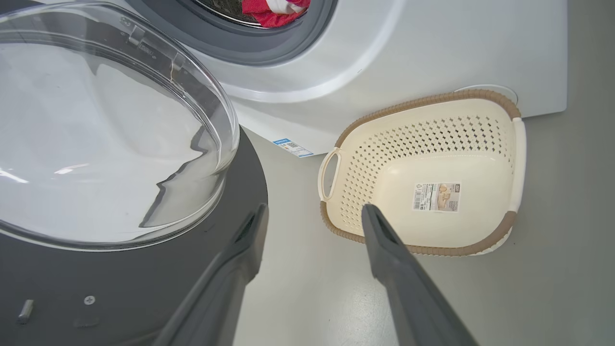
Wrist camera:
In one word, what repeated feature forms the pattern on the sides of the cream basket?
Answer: Holes
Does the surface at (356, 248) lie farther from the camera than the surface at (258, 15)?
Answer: Yes
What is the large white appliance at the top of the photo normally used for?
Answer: Washing clothes
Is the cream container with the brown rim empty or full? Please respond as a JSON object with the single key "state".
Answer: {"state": "empty"}
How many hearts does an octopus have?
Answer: Three hearts
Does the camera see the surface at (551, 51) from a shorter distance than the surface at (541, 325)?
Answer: Yes
